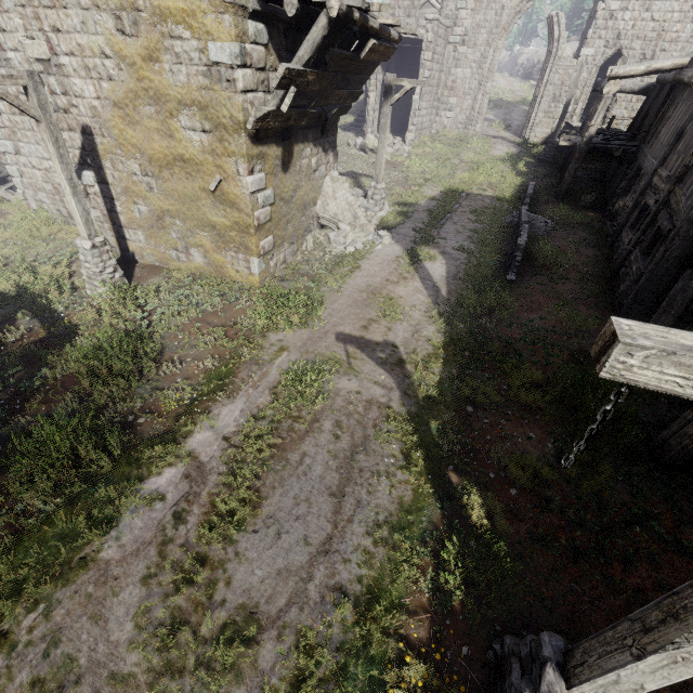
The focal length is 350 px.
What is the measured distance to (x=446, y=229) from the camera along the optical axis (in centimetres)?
1389

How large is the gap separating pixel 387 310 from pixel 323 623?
6.94 m

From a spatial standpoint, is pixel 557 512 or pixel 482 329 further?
pixel 482 329

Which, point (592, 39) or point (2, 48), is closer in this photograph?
point (2, 48)

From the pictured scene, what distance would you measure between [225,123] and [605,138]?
1856 cm

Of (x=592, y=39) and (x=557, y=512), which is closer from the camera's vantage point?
(x=557, y=512)

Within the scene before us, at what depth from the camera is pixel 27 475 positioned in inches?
232

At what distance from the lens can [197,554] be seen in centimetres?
480

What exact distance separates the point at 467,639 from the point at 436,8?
44.5m

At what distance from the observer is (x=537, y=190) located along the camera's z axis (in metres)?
18.0

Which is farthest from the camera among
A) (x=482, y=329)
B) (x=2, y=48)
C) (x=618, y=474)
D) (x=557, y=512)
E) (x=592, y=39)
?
(x=592, y=39)

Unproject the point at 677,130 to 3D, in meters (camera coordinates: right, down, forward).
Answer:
(10.66, -6.96, 11.16)

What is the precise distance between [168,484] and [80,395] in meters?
3.66

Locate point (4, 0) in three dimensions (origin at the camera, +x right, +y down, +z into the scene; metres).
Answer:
(-9.33, -9.45, 9.46)

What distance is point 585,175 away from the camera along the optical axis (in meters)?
19.8

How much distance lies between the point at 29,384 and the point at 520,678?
9.80m

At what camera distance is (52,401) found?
287 inches

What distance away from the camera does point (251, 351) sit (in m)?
8.18

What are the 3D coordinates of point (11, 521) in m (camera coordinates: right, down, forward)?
(-5.09, 2.65, 5.26)

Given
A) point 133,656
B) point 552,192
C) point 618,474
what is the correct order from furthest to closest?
point 552,192 > point 618,474 > point 133,656

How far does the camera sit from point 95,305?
10.0m

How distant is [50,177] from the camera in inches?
493

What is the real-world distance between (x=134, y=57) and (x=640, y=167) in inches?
686
